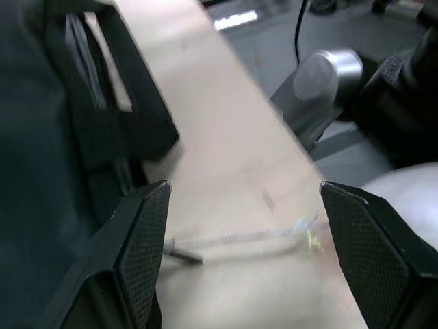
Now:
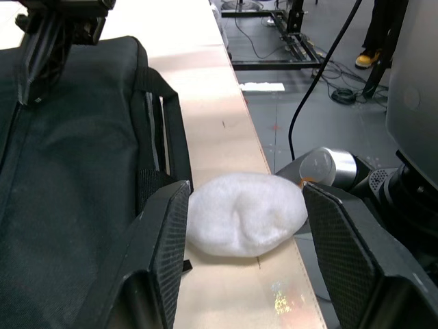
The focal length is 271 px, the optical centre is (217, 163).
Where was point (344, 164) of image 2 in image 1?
[346, 66]
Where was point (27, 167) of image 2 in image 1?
out of view
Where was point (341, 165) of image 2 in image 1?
[342, 69]
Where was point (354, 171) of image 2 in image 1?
[359, 71]
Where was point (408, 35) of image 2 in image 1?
out of view
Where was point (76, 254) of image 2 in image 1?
out of view
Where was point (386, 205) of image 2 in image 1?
[410, 95]
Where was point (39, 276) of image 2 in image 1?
out of view
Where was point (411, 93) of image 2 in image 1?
out of view
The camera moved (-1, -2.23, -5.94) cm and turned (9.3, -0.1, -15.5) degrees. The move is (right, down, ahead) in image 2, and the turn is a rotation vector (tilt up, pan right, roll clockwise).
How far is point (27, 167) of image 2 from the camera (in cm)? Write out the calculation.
In image 1: out of view, so can't triangulate
Depth ≈ 17.6 cm
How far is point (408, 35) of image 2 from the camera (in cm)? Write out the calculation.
In image 1: out of view, so can't triangulate
Depth ≈ 22.0 cm
